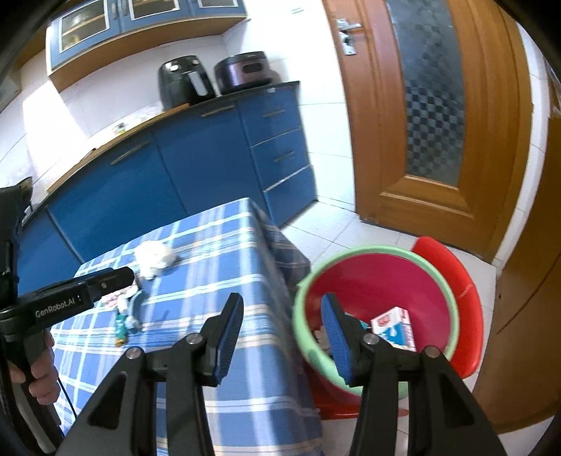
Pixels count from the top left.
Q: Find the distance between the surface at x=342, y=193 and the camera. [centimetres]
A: 121.9 centimetres.
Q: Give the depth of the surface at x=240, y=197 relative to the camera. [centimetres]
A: 96.4 centimetres.
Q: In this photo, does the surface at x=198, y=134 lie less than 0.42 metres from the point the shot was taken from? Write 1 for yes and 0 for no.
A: 0
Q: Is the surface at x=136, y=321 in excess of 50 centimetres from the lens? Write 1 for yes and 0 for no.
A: 0
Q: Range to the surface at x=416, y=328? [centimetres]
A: 31.6 centimetres.
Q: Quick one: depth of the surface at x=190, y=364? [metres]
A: 0.062 metres.
